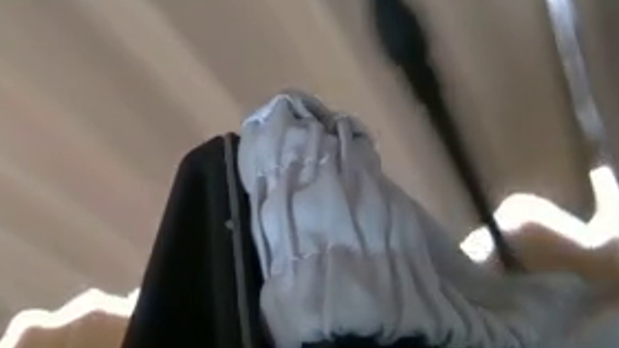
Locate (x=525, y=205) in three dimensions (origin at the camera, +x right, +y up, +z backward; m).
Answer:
(0.314, -0.049, -1.117)

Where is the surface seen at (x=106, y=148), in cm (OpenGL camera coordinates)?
(-28.1, 3.5, -96.9)

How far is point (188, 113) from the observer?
914 millimetres

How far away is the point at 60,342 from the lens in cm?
155.2

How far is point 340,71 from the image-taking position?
85.5cm

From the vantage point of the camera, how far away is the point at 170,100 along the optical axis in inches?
35.10

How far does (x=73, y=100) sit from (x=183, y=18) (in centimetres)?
20.5

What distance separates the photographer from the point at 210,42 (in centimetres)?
81.2

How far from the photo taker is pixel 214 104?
35.48 inches

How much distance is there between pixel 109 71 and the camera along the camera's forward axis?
84.1 centimetres

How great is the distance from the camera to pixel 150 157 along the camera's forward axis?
38.94 inches

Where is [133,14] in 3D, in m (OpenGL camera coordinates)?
(-0.193, 0.175, -0.770)

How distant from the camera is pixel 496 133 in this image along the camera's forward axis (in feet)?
3.164
